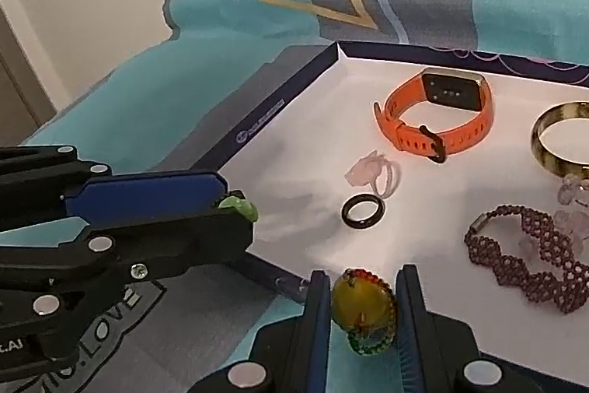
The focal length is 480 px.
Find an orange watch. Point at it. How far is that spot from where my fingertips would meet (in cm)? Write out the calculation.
Where the fingertips would meet: at (363, 298), depth ≈ 12.9 cm
Orange watch: at (458, 90), depth ≈ 29.2 cm
Ahead = object depth - fingertip depth = 29.2 - 12.9 = 16.3 cm
Right of the fingertips ≈ 6.0 cm
Down from the fingertips ≈ -8.5 cm
Total distance = sqrt(ahead^2 + right^2 + down^2) = sqrt(16.3^2 + 6.0^2 + (-8.5)^2) = 19.3 cm
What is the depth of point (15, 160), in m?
0.155
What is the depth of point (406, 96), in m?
0.306
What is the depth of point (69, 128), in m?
0.439
